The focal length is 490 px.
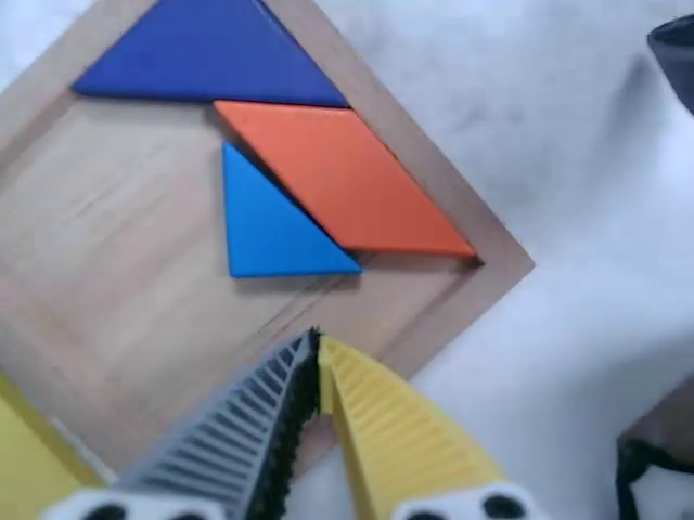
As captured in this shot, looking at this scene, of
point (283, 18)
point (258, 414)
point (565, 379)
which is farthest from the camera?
point (565, 379)

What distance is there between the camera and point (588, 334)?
13.8cm

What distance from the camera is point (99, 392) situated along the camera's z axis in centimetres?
13.1

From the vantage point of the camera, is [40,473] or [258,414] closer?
[258,414]

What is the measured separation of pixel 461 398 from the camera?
138 millimetres

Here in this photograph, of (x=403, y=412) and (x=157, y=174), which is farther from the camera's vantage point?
(x=157, y=174)

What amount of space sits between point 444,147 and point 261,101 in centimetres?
4.9

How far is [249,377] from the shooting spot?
105 mm

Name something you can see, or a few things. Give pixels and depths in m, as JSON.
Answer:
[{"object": "dark blue triangle", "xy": [207, 55], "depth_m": 0.117}]

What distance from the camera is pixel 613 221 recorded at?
136 mm

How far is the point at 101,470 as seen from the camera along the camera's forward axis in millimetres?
137

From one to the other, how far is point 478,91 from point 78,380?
0.13 m

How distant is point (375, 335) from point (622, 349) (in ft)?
0.23

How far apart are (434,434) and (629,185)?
0.09 meters

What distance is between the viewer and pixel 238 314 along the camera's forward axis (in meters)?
0.13

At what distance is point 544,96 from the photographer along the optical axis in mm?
132

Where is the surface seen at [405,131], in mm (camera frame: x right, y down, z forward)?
(14, -32, 121)

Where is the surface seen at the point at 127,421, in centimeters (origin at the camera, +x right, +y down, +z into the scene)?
(-5.9, 4.3, 13.2)
